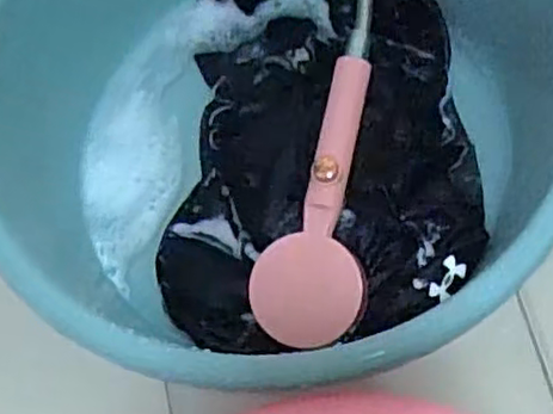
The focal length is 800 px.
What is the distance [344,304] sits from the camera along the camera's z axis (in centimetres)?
60.5

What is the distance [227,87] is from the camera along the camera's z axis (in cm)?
72.6

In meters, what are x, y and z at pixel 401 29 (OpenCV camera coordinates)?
(0.114, -0.161, 0.720)

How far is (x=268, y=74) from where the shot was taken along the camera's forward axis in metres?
0.718

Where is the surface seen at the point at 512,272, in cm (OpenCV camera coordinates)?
(14.3, 4.0, 47.3)

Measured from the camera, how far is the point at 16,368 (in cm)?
73.2

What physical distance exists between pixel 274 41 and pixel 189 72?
0.274 ft

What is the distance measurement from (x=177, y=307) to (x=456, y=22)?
343 mm

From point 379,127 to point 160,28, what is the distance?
22.7 centimetres

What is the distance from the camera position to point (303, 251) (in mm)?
614

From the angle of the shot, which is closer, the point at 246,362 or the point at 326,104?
the point at 246,362

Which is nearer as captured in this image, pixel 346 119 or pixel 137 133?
pixel 346 119

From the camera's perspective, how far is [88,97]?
71.4 centimetres

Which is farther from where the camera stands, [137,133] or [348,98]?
[137,133]

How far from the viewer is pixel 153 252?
68.3 centimetres

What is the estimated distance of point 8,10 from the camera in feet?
1.983

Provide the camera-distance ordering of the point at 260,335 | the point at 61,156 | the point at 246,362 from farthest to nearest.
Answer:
the point at 61,156
the point at 260,335
the point at 246,362

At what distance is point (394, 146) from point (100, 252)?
0.262 metres

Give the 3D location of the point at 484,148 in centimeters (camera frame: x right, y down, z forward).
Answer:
(17.8, -5.0, 67.5)

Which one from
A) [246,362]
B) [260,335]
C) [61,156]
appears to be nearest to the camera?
[246,362]

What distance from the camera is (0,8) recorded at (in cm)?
59.7

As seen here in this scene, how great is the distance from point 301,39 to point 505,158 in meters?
0.216
